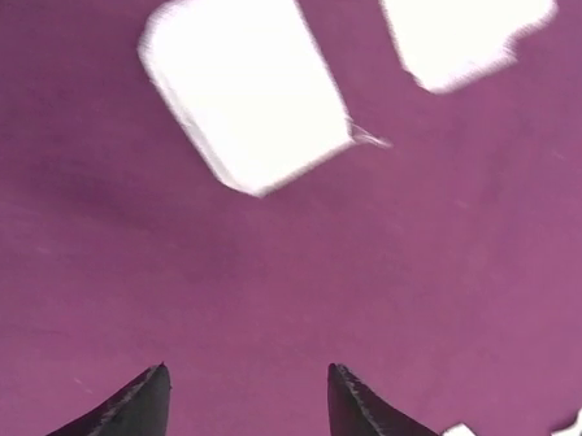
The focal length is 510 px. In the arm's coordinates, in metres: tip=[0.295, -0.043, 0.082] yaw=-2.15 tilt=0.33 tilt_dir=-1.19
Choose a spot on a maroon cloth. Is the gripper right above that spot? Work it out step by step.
Maroon cloth: at (51, 245)
Going straight down, the gripper lands at: (223, 264)
Gap right in the picture ≈ -0.062 m
Gap up in the picture ≈ 0.014 m
Picture right, in the arm's axes = (cos(yaw), sin(yaw)) = (cos(-2.15), sin(-2.15)) = (-0.547, -0.837)
Picture up, in the arm's axes = (-sin(yaw), cos(yaw)) = (0.837, -0.547)
Move = gap right · picture right + gap up · picture up = -0.062 · (-0.547, -0.837) + 0.014 · (0.837, -0.547) = (0.046, 0.044) m
New position = tip + move = (0.295, -0.043) + (0.046, 0.044) = (0.341, 0.001) m
Distance to move = √(0.046² + 0.044²) = 0.064 m
Lined up (within 0.02 m)? 0.064 ≥ 0.02, so no
